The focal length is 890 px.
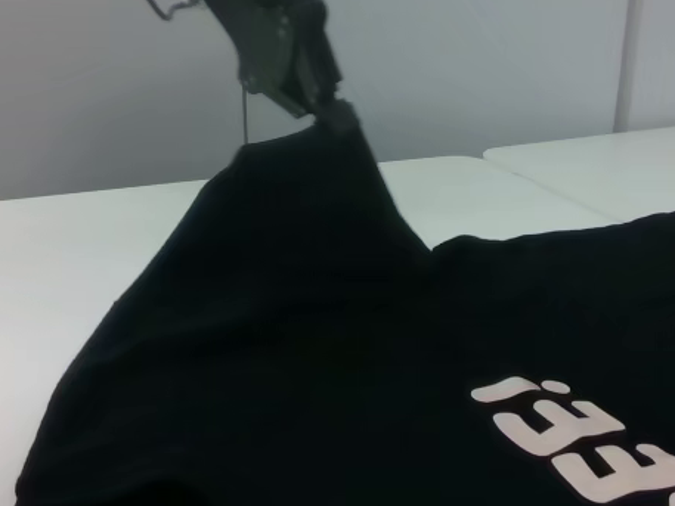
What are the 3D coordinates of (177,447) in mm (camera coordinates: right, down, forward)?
(-68, 84, 390)

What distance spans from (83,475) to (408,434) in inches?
5.47

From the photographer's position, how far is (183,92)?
89.5 cm

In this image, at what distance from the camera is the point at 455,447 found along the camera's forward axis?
39.3 centimetres

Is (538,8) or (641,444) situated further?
(538,8)

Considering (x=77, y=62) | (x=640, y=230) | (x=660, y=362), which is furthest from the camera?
(x=77, y=62)

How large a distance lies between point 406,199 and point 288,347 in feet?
0.969

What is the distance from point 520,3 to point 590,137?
163 mm

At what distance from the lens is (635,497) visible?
0.360m

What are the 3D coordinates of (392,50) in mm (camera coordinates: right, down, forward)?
(55, -205, 897)

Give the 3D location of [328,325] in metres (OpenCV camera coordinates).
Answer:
(-0.005, 0.040, 0.499)

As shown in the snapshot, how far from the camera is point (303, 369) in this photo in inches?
17.97

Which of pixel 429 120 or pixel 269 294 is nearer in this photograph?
pixel 269 294

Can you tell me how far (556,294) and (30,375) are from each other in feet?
1.003

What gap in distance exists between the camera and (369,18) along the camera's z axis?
0.880m

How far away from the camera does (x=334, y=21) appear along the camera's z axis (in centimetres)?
87.2

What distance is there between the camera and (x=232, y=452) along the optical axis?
0.388 m

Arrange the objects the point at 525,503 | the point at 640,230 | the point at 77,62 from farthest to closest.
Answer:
1. the point at 77,62
2. the point at 640,230
3. the point at 525,503

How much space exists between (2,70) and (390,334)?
534 millimetres

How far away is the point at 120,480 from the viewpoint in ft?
1.201

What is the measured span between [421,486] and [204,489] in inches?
3.42

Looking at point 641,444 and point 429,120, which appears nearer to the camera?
point 641,444

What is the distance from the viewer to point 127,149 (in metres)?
0.900
